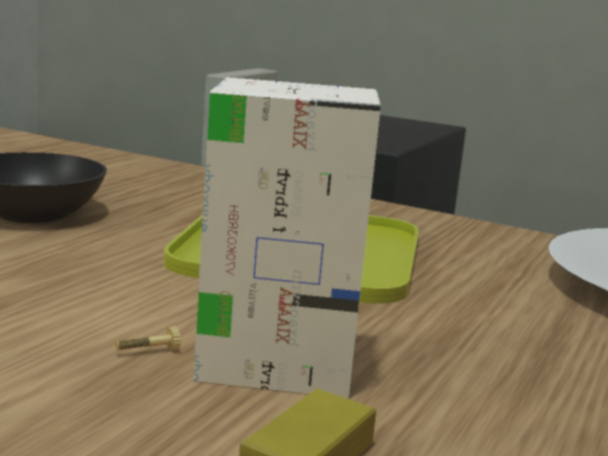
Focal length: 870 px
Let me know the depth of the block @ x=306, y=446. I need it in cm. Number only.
39.3

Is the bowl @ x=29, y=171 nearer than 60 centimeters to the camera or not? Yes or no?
no

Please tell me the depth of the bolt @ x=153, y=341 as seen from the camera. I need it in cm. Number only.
51.6

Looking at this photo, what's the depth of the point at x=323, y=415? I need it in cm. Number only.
42.3

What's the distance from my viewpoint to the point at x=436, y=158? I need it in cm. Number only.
217.3

